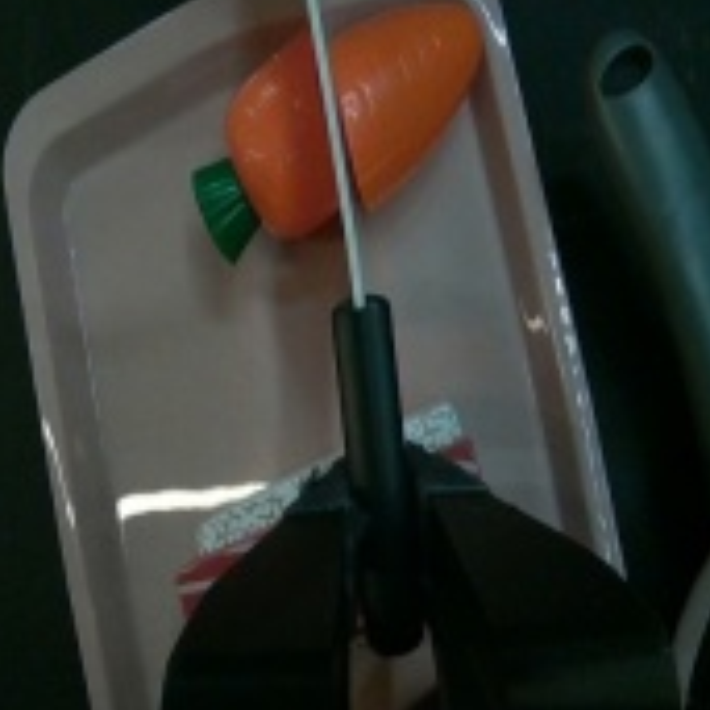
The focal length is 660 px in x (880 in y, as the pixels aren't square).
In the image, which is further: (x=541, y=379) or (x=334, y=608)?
(x=541, y=379)

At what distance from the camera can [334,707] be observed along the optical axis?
0.229 feet

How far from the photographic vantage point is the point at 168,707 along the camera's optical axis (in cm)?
7.0

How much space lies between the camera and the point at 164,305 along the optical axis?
190 mm

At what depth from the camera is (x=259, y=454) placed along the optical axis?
184mm

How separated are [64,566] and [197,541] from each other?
1.43 inches

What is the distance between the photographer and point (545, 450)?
0.566 ft

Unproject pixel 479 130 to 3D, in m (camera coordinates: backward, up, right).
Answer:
(-0.179, 0.045, 0.034)

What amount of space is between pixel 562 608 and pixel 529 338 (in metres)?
0.10

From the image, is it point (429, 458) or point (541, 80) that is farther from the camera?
point (541, 80)

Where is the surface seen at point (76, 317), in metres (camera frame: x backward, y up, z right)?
(-0.192, 0.008, -0.082)

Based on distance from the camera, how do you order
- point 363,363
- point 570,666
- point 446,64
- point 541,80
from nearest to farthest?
point 570,666, point 363,363, point 446,64, point 541,80

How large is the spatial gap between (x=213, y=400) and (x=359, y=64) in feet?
0.26

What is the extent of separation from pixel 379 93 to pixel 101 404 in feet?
0.34

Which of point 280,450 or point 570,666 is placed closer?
point 570,666

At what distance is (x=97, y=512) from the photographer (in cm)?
18.3

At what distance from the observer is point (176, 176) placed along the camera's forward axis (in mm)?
192

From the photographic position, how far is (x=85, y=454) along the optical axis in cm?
18.5

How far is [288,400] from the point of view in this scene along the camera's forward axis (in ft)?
0.60

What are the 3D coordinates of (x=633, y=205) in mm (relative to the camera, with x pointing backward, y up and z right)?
(-156, 26, 66)

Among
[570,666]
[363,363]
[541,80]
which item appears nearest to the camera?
[570,666]

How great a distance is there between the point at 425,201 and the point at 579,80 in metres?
0.05

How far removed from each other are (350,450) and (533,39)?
11.4 centimetres
